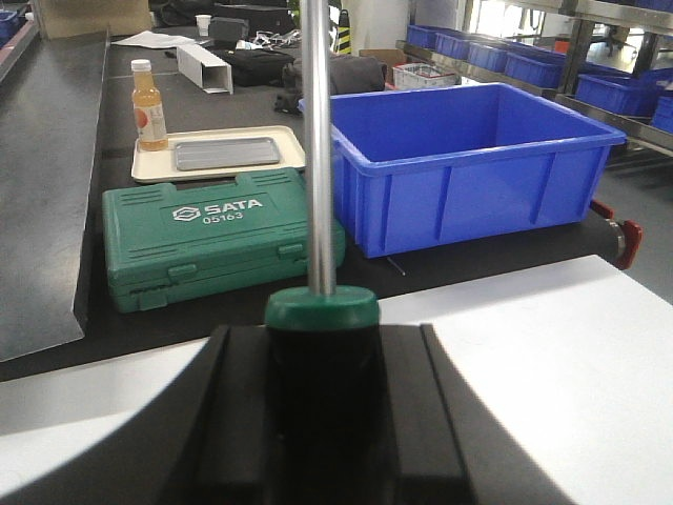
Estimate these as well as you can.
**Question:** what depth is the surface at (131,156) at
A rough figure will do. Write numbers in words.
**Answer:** forty-seven inches

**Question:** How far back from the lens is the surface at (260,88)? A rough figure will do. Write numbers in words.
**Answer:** sixty-six inches

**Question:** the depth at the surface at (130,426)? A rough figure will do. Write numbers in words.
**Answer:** three inches

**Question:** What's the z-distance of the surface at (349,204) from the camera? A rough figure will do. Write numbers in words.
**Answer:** thirty-four inches

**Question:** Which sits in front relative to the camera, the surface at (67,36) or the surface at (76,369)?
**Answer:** the surface at (76,369)

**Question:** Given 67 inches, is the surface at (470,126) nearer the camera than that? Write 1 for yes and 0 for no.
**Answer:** 1

